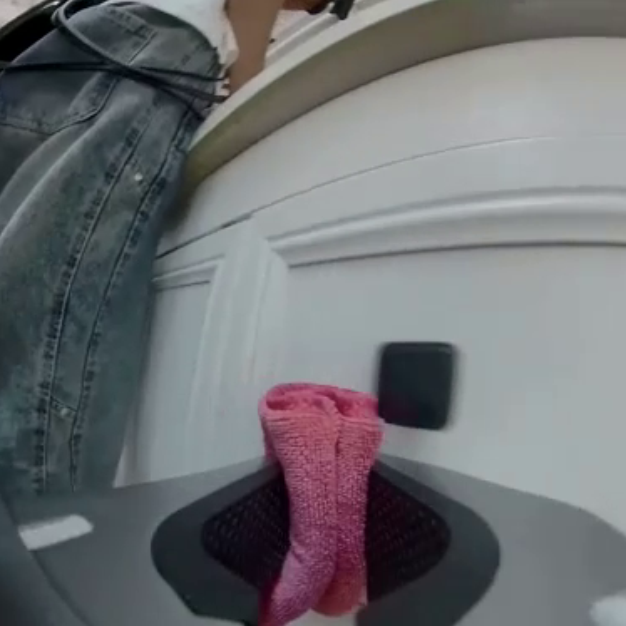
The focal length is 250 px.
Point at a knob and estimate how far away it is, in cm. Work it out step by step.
Position in the image: (417, 382)
Edge pixels: (413, 427), (418, 342)
Size in pixels = sqrt((418 - 413)**2 + (427 - 342)**2) = 85 px
Actual size ~ 3.0 cm
Depth = focal length * actual size / size in pixels = 250 * 3.0 / 85 = 8.8 cm
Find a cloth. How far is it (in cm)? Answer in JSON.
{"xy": [320, 487], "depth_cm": 7.9}
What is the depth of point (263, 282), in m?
0.163
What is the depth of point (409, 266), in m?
0.108
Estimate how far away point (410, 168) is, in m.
0.111
